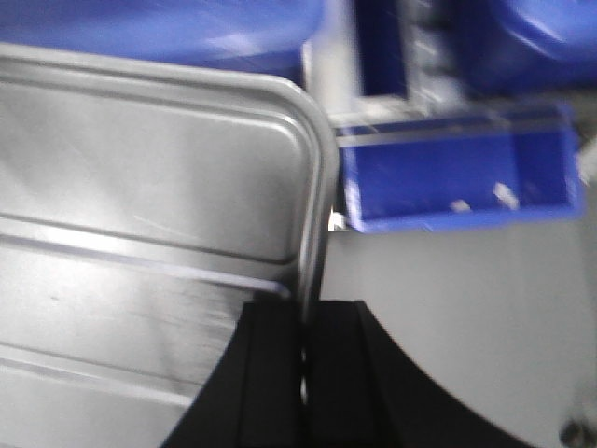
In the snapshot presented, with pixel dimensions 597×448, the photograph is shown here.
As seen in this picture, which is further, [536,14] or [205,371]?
[536,14]

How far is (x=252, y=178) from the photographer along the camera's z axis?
0.124m

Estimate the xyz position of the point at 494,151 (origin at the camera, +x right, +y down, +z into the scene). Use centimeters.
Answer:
(38.4, -11.1, 90.9)

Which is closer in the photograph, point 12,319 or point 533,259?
point 12,319

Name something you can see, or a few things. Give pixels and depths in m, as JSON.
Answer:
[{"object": "small blue bin", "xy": [457, 176], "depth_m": 0.940}, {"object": "tray", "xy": [148, 186], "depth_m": 0.128}]

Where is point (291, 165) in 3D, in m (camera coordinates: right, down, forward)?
(-0.002, -0.011, 0.122)

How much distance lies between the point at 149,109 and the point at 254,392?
3.22 inches

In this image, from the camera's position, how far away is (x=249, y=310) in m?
0.103

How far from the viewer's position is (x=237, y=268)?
128mm

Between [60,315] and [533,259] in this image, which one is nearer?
[60,315]

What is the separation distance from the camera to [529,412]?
1031 millimetres

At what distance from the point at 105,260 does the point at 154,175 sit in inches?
1.16

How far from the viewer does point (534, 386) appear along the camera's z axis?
1.017 m

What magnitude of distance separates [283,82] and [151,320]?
77mm

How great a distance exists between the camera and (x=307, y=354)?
93 millimetres

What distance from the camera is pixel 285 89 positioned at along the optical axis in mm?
115

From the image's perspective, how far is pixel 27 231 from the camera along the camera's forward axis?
13.6 centimetres
